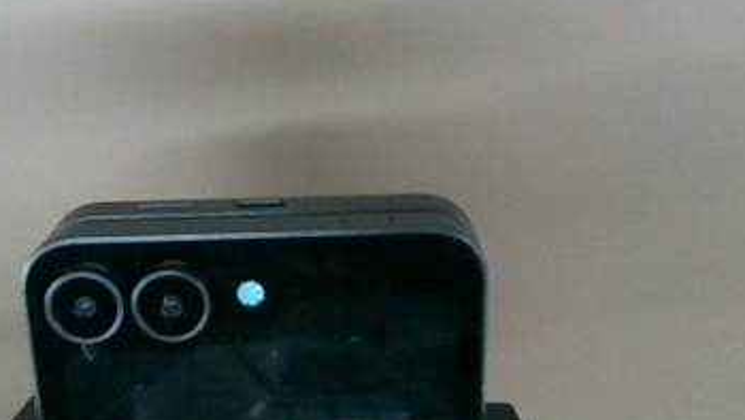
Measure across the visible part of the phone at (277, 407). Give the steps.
Real size ≈ 7.2 cm
Opposite edges: (39, 407), (482, 407)
Apparent size = 482 − 39 = 443 px
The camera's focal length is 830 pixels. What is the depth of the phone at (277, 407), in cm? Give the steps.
Distance from the camera = focal length × real size / apparent size = 830 × 7.2 / 443 = 13.5 cm
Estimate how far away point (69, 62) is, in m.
0.250
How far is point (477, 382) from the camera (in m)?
0.132
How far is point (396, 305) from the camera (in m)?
0.128
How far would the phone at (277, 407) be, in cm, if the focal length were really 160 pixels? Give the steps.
Distance from the camera = focal length × real size / apparent size = 160 × 7.2 / 443 = 2.6 cm
